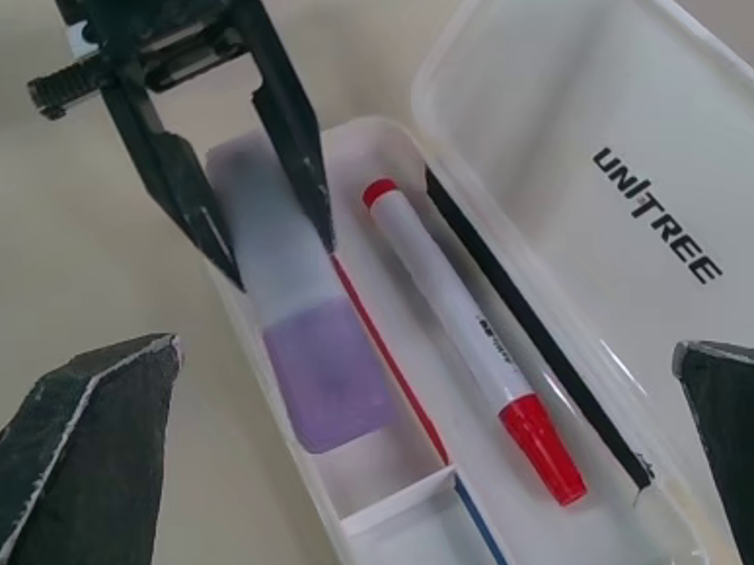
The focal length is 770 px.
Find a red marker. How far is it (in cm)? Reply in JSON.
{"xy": [517, 404], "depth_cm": 22.5}
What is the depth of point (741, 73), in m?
0.20
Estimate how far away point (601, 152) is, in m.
0.23
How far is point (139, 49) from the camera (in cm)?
21.2
